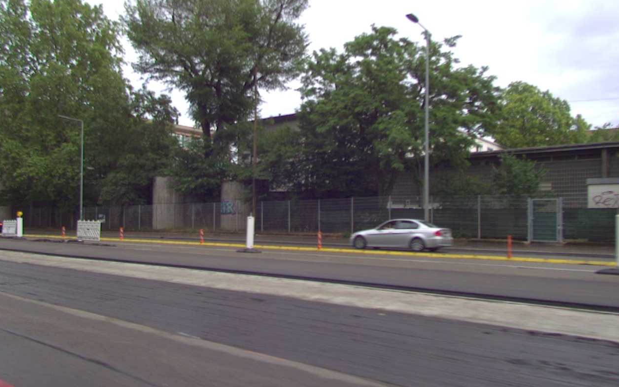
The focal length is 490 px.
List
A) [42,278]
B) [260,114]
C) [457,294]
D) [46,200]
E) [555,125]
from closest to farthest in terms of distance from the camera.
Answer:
1. [457,294]
2. [42,278]
3. [260,114]
4. [46,200]
5. [555,125]

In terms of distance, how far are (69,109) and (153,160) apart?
1246 cm

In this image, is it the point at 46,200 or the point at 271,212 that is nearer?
the point at 271,212

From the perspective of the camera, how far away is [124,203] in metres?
44.0

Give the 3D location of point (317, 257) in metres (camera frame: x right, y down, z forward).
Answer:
(0.25, 2.13, 16.84)

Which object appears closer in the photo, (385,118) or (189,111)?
(385,118)

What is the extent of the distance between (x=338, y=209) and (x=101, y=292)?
25.8 metres

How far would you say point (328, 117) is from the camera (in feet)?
97.9

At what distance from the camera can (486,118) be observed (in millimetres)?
30010

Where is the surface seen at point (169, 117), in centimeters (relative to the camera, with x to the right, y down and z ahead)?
(-1442, -759, 4977)

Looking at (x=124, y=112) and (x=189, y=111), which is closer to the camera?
(x=189, y=111)

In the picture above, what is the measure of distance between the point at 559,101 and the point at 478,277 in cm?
6195

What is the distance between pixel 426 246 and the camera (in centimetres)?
2071

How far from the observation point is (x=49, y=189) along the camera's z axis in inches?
2012

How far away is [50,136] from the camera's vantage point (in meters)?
56.6

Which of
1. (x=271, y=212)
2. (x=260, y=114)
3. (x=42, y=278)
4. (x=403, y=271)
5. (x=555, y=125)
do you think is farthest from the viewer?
(x=555, y=125)

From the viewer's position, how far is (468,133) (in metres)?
30.6

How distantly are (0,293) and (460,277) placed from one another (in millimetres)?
9689

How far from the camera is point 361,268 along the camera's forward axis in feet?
39.4

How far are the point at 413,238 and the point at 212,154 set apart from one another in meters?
24.4

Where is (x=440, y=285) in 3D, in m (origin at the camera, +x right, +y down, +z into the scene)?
(2.48, 1.70, 9.59)

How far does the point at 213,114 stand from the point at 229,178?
9428 mm

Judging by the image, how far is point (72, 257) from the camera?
17411 millimetres
